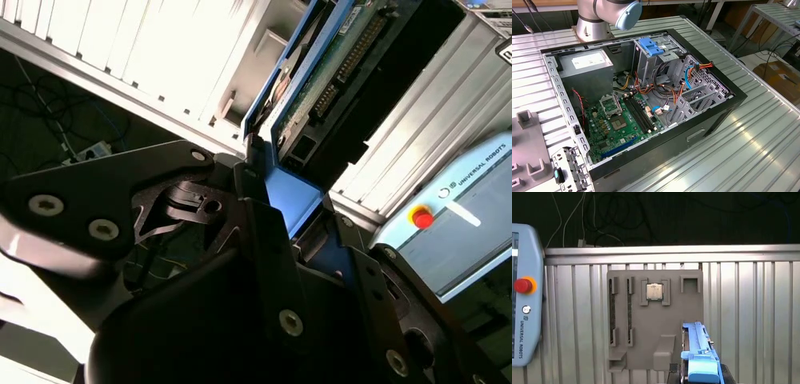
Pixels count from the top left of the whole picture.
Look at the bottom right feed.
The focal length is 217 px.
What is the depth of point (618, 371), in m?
0.441
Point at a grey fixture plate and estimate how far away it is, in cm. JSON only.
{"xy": [629, 336], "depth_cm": 45.5}
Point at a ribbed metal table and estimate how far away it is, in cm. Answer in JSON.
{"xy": [785, 319], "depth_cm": 48.1}
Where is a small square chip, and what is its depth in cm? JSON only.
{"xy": [655, 291], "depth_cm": 45.6}
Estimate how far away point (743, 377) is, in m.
0.486
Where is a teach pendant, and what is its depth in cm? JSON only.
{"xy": [522, 319], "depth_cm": 44.1}
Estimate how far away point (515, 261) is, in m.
0.437
